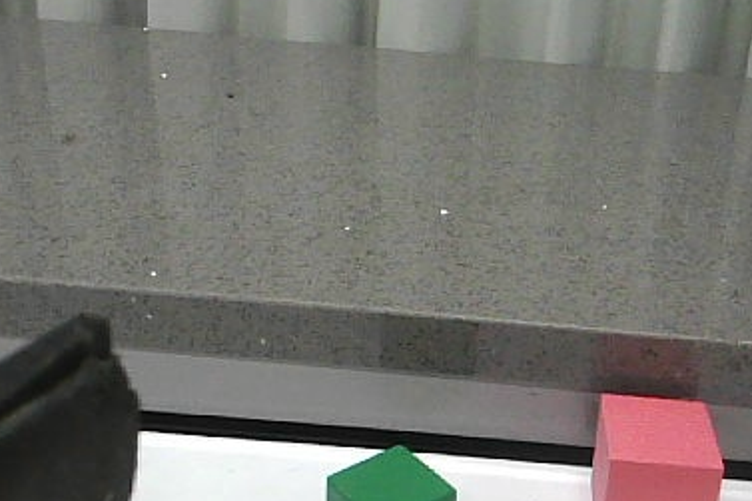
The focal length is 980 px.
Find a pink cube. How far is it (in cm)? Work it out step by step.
Pixel: (659, 462)
Edges: (592, 471), (721, 482)
Size in pixels = √((721 - 592)² + (482 - 471)²) = 129 px
Physical size ≈ 6.9 cm
Depth = focal length · physical size / size in pixels = 980 · 6.9 / 129 = 52.4 cm
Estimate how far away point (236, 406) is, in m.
0.602
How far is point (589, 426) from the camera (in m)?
0.590
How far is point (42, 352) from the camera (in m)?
0.085
